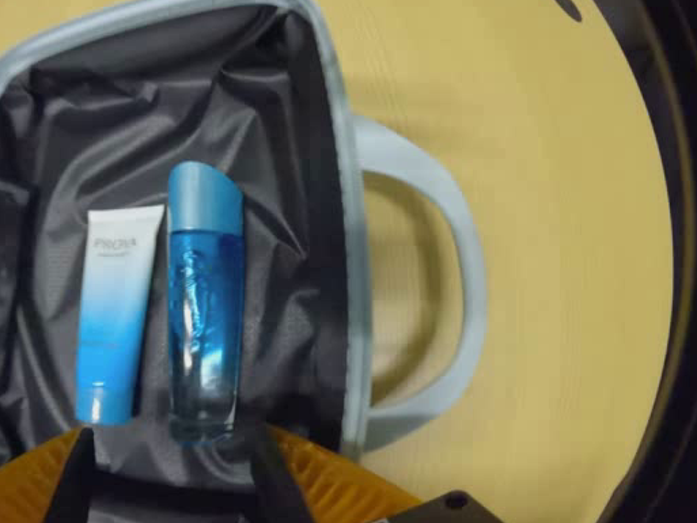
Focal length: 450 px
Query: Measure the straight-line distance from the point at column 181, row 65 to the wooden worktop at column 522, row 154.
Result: Approx. 231 mm.
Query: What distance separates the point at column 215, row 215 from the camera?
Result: Approx. 206 mm.
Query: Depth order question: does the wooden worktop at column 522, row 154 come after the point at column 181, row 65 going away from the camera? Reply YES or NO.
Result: YES.
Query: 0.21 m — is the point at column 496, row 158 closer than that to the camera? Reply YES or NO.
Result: NO.
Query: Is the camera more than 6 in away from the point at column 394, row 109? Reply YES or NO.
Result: YES.
